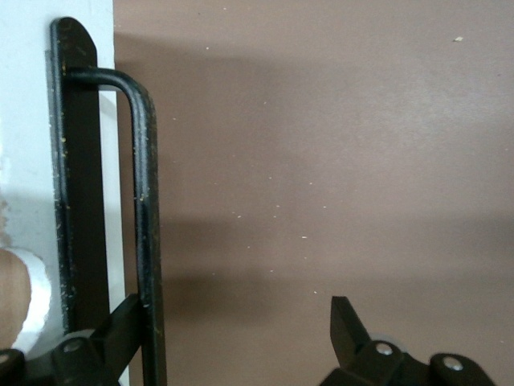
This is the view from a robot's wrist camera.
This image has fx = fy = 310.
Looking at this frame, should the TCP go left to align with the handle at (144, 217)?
yes
